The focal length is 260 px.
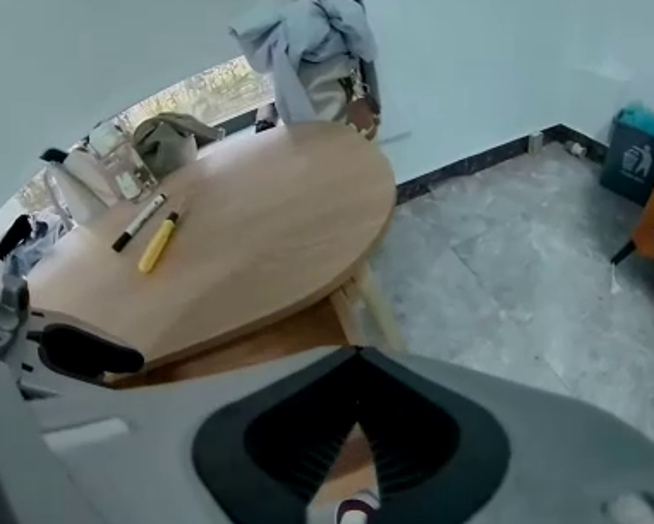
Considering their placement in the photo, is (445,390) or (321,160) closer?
(445,390)

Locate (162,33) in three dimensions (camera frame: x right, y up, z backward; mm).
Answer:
(-520, 642, -536)

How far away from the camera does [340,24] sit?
40.2 centimetres

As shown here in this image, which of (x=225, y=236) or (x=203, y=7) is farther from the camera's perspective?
(x=203, y=7)

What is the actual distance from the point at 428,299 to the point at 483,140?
672 mm

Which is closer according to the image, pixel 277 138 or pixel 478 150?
pixel 277 138

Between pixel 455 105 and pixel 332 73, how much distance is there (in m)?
0.462

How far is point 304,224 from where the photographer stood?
0.314 metres

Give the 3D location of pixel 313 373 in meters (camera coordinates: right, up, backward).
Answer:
(-0.005, -0.039, -0.090)

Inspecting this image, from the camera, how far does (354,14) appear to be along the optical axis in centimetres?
36.4

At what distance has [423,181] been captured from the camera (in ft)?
2.901

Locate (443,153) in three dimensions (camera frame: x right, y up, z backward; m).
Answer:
(0.419, 0.387, -0.822)

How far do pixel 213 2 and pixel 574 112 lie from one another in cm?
148.5

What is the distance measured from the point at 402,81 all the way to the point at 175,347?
0.781 meters

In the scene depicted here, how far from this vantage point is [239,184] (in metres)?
0.429

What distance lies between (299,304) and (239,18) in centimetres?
67.3

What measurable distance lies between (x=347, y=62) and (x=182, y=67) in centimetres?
53.7

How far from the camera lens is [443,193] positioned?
0.895m

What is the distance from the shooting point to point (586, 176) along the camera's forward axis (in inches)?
28.37

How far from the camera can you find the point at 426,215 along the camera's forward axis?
2.801 feet

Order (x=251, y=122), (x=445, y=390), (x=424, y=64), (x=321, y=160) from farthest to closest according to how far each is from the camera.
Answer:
(x=251, y=122), (x=424, y=64), (x=321, y=160), (x=445, y=390)

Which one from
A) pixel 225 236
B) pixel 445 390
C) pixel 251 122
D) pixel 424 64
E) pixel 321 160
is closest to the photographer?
pixel 445 390

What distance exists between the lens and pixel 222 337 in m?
0.254
